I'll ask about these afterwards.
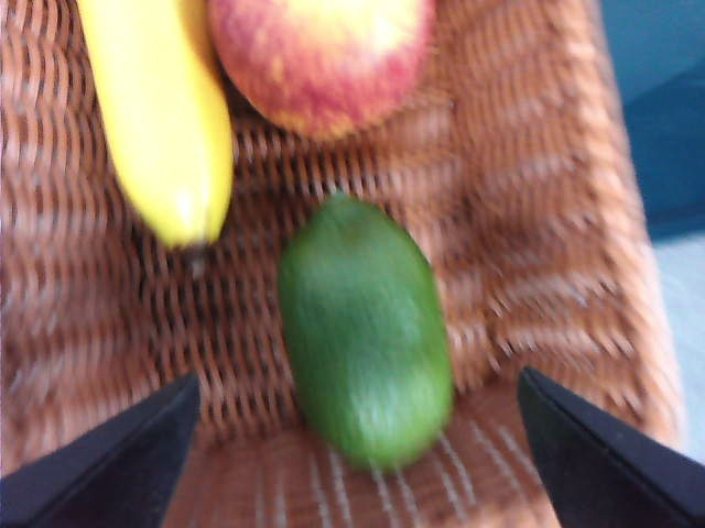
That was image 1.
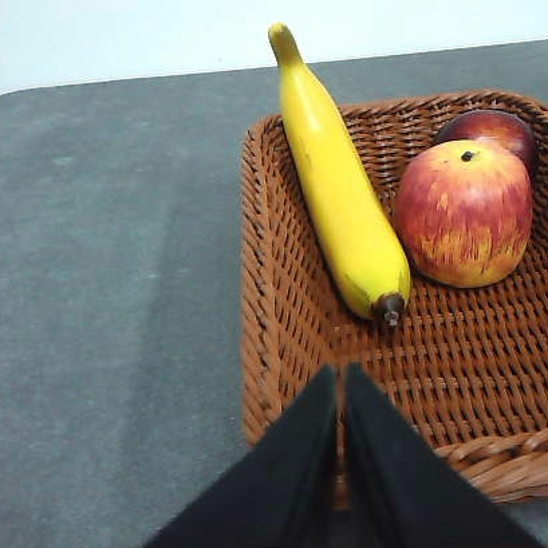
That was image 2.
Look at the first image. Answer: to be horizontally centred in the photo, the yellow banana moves right.
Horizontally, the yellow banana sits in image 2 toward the right.
